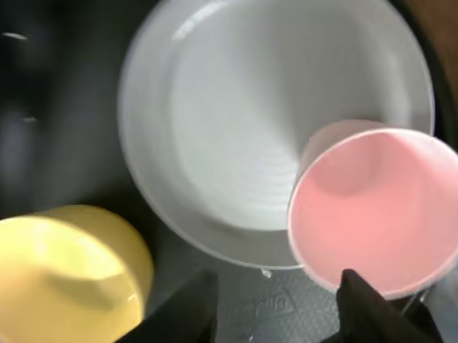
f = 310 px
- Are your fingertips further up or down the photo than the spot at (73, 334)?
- Up
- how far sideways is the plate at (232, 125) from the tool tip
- Left by 1.2 inches
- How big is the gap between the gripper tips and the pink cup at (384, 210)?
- 4.4 inches
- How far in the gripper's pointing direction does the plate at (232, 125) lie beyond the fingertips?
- 5.1 inches
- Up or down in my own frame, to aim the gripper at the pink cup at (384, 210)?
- Down
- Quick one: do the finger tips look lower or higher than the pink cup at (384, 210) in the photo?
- Lower
